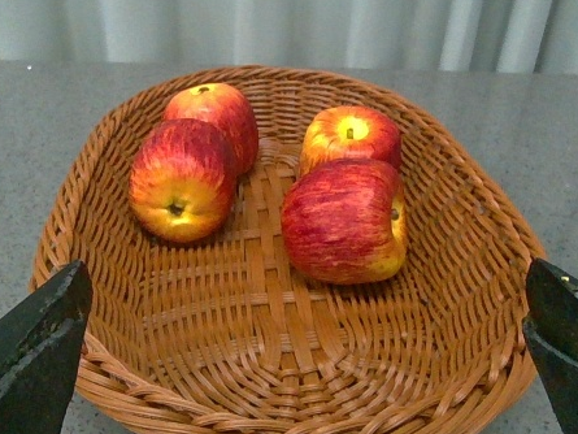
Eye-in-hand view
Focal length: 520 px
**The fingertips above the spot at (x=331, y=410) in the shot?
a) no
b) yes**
b

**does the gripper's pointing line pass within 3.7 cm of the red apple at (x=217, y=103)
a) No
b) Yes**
a

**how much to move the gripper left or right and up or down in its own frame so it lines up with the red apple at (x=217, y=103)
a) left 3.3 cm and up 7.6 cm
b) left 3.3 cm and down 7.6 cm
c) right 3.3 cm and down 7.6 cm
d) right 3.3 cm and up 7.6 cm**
b

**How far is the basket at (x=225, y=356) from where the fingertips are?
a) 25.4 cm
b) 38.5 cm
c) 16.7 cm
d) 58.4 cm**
c

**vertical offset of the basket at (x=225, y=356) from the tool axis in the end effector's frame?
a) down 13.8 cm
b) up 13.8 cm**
a

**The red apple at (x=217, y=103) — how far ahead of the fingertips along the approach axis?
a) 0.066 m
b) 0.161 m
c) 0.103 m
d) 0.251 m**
d

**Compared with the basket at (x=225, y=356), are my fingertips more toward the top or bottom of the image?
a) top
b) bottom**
a

